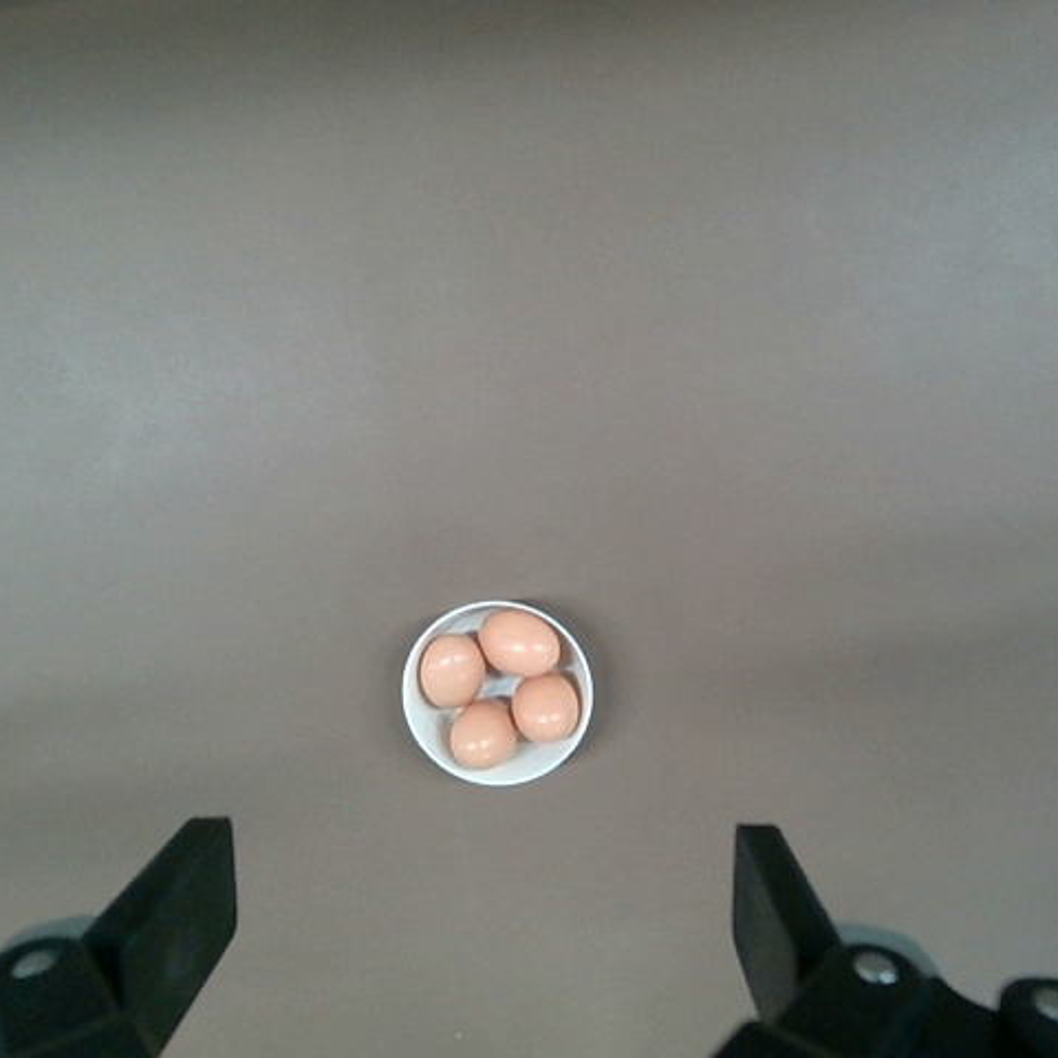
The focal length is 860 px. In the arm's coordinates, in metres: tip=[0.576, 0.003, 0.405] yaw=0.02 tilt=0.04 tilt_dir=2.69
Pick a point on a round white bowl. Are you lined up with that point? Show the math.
Round white bowl: at (534, 759)
Going straight down, the gripper lands at: (546, 562)
Gap right in the picture: about -0.007 m
Gap up in the picture: about -0.119 m
Picture right, in the arm's axes = (cos(yaw), sin(yaw)) = (cos(0.02), sin(0.02)) = (1.000, 0.020)
Picture up, in the arm's axes = (-sin(yaw), cos(yaw)) = (-0.020, 1.000)
Move = gap right * picture right + gap up * picture up = -0.007 * (1.000, 0.020) + (-0.119) * (-0.020, 1.000) = (-0.005, -0.119) m
New position = tip + move = (0.576, 0.003) + (-0.005, -0.119) = (0.571, -0.116) m
Length of the move = sqrt((-0.005)^2 + (-0.119)^2) = 0.119 m
Lined up (within 0.02 m)? 0.119 >= 0.02, so no
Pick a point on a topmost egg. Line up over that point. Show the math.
Topmost egg: at (521, 644)
Going straight down, the gripper lands at: (546, 562)
Gap right in the picture: about -0.015 m
Gap up in the picture: about -0.045 m
Picture right, in the arm's axes = (cos(yaw), sin(yaw)) = (cos(0.02), sin(0.02)) = (1.000, 0.020)
Picture up, in the arm's axes = (-sin(yaw), cos(yaw)) = (-0.020, 1.000)
Move = gap right * picture right + gap up * picture up = -0.015 * (1.000, 0.020) + (-0.045) * (-0.020, 1.000) = (-0.014, -0.045) m
New position = tip + move = (0.576, 0.003) + (-0.014, -0.045) = (0.562, -0.042) m
Length of the move = sqrt((-0.014)^2 + (-0.045)^2) = 0.047 m
Lined up already (within 0.02 m)? 0.047 >= 0.02, so no
